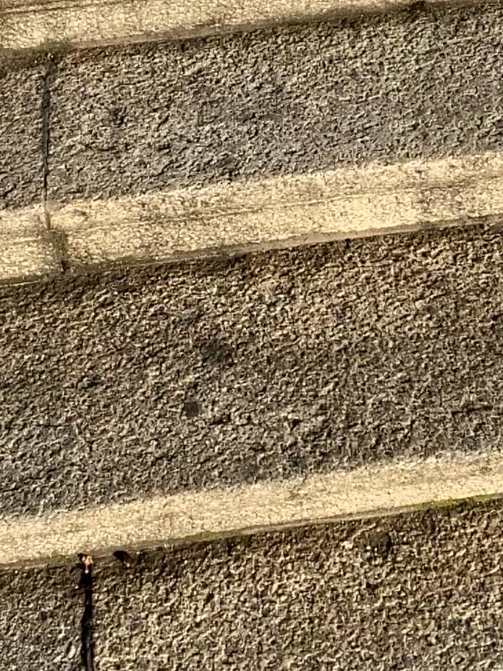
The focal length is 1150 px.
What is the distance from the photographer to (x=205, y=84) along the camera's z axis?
1438 mm

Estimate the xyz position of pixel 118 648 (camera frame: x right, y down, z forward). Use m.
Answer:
(-0.13, 0.31, 1.19)

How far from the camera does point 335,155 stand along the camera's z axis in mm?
1303

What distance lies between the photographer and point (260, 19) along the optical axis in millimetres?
1487

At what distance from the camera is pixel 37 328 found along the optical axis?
1.34m

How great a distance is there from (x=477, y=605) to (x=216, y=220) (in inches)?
19.8

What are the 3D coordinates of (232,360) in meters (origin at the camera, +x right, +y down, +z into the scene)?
(-0.02, 0.03, 1.28)

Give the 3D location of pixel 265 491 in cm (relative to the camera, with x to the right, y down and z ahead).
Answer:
(1, 15, 117)

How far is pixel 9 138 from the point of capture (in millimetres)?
1373

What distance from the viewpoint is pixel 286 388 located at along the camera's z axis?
1.24m

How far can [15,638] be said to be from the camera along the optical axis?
121 centimetres

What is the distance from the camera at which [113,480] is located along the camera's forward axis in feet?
3.84

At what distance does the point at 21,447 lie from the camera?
1204 millimetres
